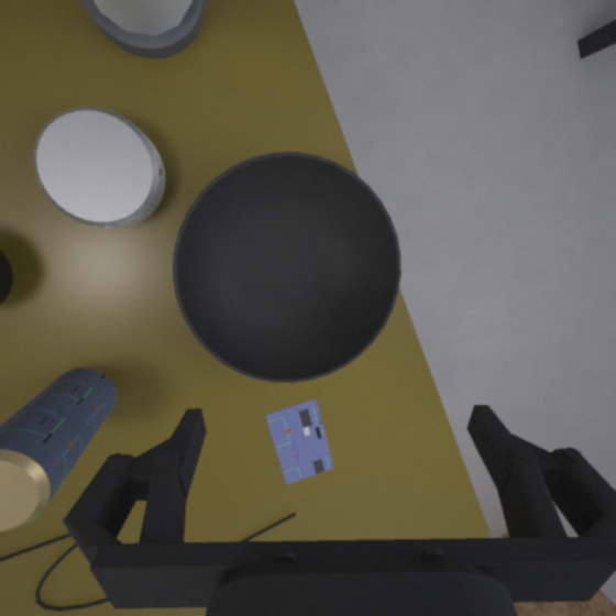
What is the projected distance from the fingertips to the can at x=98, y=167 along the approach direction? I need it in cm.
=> 19 centimetres.
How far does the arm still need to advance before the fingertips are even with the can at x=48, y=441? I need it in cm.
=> 6 centimetres.
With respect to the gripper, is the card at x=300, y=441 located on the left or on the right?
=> Left.
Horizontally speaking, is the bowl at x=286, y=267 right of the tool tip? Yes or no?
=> No.
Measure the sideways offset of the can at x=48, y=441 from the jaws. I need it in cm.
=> Left 17 centimetres.
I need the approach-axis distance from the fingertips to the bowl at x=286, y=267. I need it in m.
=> 0.22 metres.
